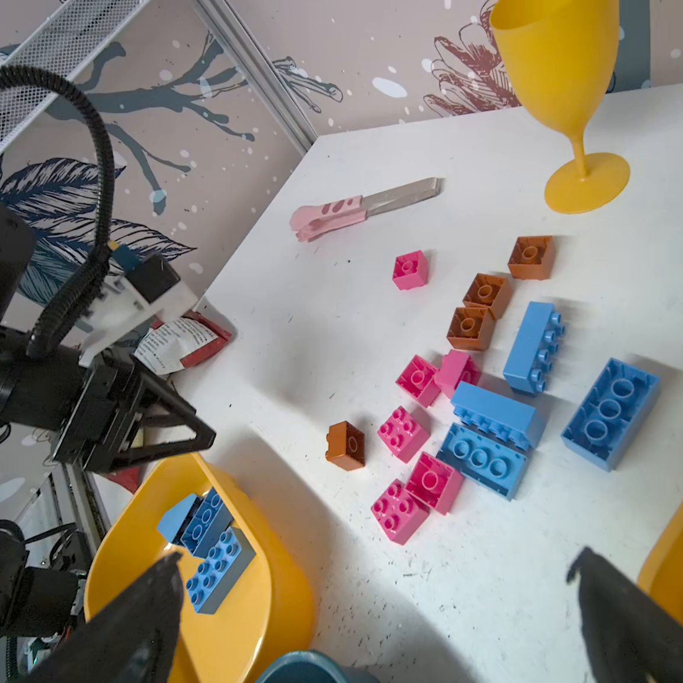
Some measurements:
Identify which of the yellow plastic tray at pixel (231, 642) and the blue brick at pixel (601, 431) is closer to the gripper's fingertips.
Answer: blue brick
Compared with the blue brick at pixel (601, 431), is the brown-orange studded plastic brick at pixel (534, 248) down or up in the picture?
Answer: up
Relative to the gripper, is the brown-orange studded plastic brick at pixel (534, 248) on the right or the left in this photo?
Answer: right
